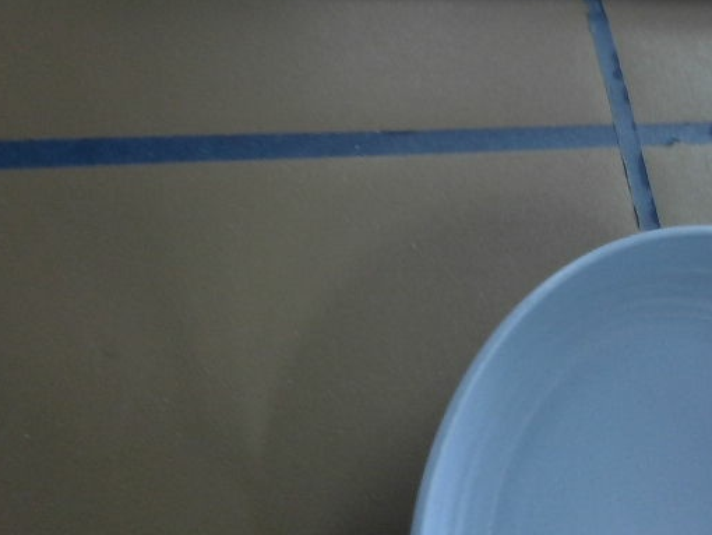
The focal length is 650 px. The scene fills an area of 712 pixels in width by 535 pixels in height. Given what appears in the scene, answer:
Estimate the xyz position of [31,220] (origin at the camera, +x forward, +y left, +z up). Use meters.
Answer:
(0.202, 0.100, 0.015)

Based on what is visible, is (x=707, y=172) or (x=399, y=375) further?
(x=707, y=172)

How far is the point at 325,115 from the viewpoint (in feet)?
0.764

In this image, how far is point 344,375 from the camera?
213 millimetres

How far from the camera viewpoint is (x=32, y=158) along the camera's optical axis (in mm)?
206

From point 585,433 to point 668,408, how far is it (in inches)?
1.26

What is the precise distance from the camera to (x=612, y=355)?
206mm

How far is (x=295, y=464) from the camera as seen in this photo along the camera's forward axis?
0.665ft

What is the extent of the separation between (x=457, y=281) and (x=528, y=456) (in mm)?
64

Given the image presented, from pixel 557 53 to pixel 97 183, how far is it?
0.604 ft

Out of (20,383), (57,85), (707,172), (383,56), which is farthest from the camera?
(707,172)

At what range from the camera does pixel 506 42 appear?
25.8 centimetres

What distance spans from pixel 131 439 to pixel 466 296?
0.118 metres

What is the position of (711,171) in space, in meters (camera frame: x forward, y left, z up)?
(0.267, -0.148, 0.040)

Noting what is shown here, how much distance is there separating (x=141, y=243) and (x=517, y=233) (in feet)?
0.432

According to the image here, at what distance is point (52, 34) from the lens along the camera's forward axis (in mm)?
217

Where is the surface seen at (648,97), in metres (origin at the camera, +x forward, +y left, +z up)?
(0.269, -0.122, 0.071)

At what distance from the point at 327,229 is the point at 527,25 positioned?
0.123 m

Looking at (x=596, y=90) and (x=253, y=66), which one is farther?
(x=596, y=90)

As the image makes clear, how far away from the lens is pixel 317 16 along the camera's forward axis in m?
0.241

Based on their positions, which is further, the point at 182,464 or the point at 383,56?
the point at 383,56

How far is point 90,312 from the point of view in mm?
199

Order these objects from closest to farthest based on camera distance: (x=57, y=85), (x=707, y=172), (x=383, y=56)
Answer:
(x=57, y=85)
(x=383, y=56)
(x=707, y=172)
